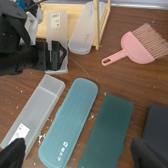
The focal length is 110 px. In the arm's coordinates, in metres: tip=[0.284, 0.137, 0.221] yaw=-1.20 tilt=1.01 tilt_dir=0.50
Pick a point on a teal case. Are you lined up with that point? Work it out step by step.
Teal case: pixel (69, 124)
Where the gripper would land if lowered vertically: (91, 149)
Error right in the picture ≈ -0.051 m
Error up in the picture ≈ 0.053 m
Picture right, in the arm's axes = (cos(yaw), sin(yaw)) = (cos(-1.20), sin(-1.20)) = (0.362, -0.932)
Picture up, in the arm's axes = (-sin(yaw), cos(yaw)) = (0.932, 0.362)
Move = error right * picture right + error up * picture up = -0.051 * (0.362, -0.932) + 0.053 * (0.932, 0.362) = (0.031, 0.067) m
New position = tip + move = (0.284, 0.137) + (0.031, 0.067) = (0.315, 0.204) m
Length of the move = sqrt(0.031^2 + 0.067^2) = 0.074 m
Lined up (within 0.02 m)? 0.074 >= 0.02, so no
